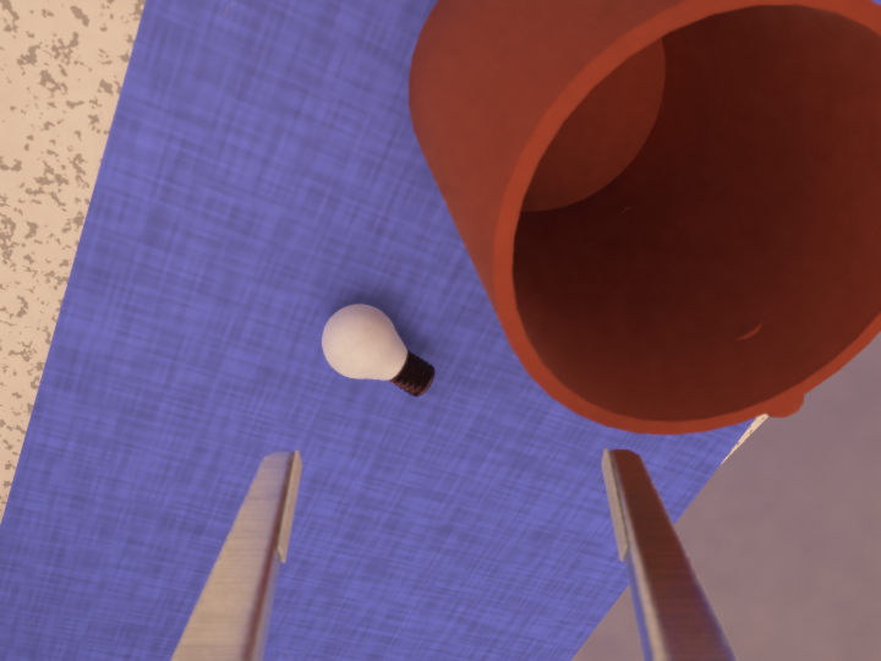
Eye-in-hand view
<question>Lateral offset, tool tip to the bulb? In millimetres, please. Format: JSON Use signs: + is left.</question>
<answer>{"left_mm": 22}</answer>
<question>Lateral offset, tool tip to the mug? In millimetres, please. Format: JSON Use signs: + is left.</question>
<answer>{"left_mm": -58}</answer>
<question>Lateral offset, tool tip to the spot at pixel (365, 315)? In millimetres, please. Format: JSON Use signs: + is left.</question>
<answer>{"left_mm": 25}</answer>
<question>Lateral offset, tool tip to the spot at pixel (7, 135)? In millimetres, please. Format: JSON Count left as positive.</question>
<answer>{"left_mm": 117}</answer>
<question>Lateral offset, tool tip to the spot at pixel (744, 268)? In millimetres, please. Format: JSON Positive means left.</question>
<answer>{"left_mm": -64}</answer>
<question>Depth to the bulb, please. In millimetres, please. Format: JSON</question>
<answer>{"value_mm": 223}</answer>
